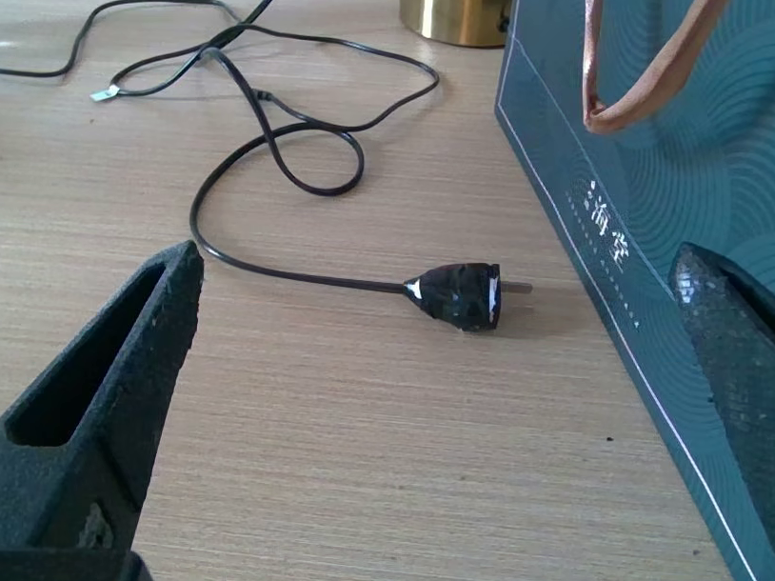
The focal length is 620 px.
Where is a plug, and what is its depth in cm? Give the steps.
Pixel: (456, 290)
Opposite edges: (467, 263), (467, 331)
Size in pixels = 331 - 263 = 68 px
Actual size ≈ 3.2 cm
Distance = focal length · actual size / size in pixels = 620 · 3.2 / 68 = 29.2 cm
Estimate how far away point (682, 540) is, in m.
0.222
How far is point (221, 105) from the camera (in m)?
0.417
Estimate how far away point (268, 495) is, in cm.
23.4
